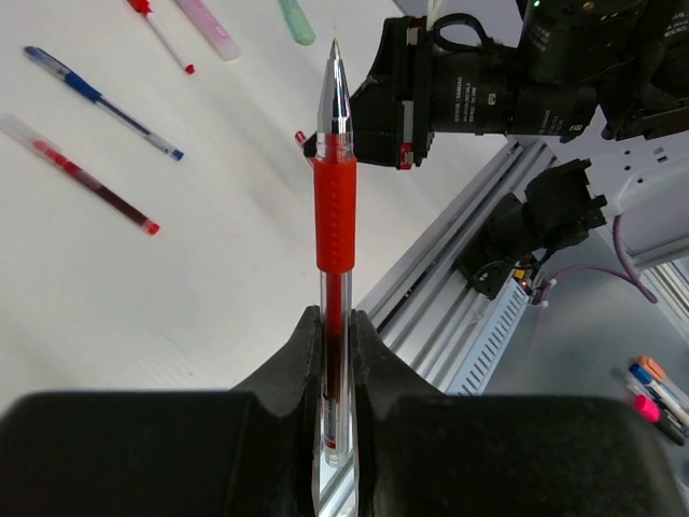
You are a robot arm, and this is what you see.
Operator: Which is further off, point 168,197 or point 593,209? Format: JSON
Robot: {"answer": "point 593,209"}
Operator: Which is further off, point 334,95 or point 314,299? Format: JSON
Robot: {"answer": "point 314,299"}
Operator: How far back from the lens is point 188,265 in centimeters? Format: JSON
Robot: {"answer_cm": 35.9}
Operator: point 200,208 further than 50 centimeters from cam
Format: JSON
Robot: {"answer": false}
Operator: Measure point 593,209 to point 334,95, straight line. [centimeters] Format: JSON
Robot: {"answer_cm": 43.9}
